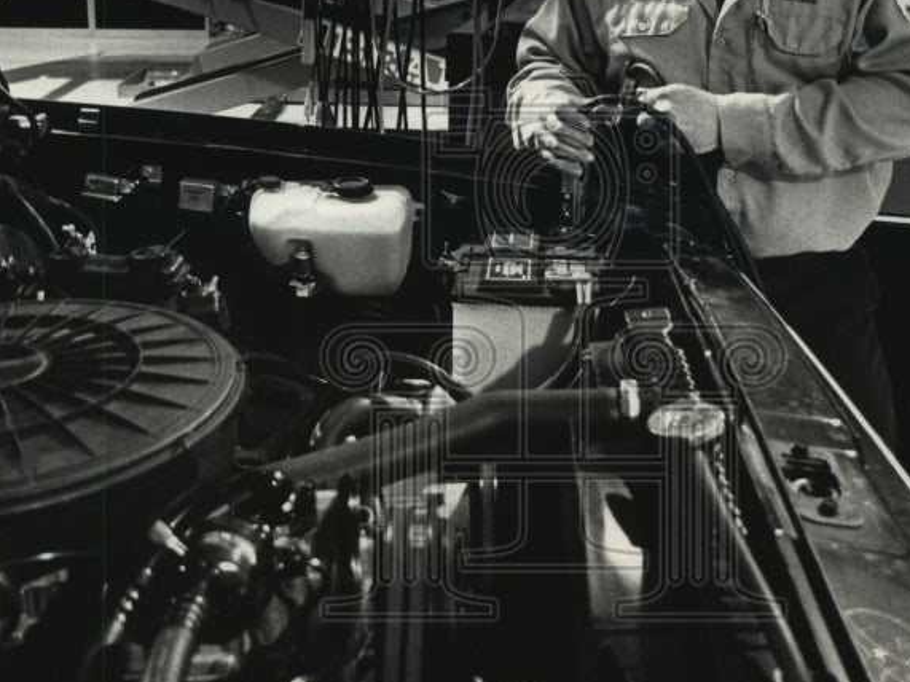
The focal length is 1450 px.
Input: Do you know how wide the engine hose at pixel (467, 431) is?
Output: 0.04 m
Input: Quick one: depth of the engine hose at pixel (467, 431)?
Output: 1.15 m
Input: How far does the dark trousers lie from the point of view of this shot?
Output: 1.94 m
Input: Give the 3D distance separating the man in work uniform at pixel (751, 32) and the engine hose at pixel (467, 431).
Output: 0.97 m
